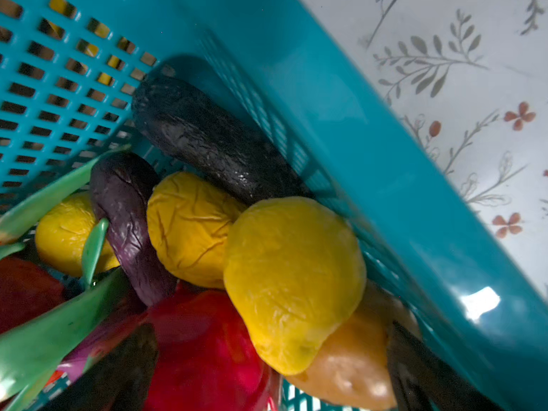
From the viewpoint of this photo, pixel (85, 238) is 6 in away.
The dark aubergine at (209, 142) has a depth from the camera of 5 in.
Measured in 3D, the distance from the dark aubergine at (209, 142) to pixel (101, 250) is 3 in.
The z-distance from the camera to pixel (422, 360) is 3 in.
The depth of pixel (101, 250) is 5 in.
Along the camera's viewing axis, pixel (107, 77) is 5 in out.
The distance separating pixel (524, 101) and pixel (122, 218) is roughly 9 in.
